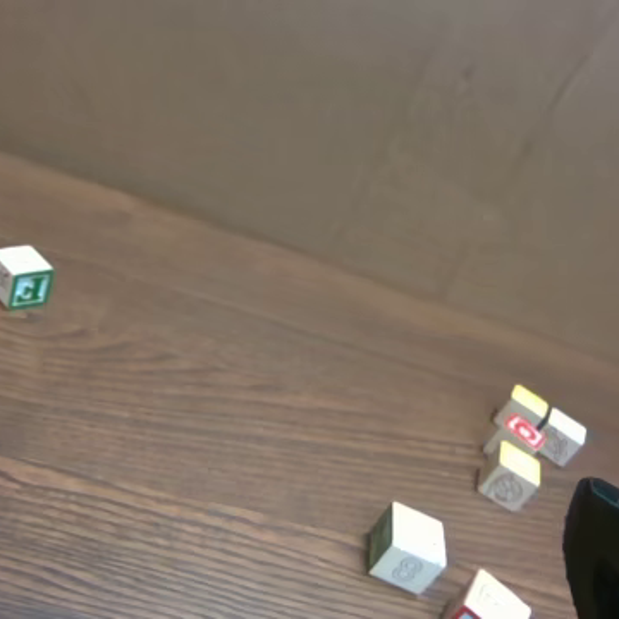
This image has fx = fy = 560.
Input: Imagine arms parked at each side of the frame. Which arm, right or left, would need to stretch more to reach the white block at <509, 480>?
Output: Left.
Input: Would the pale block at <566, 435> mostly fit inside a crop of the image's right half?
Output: Yes.
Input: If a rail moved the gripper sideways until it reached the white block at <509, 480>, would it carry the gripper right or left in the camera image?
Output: Right.
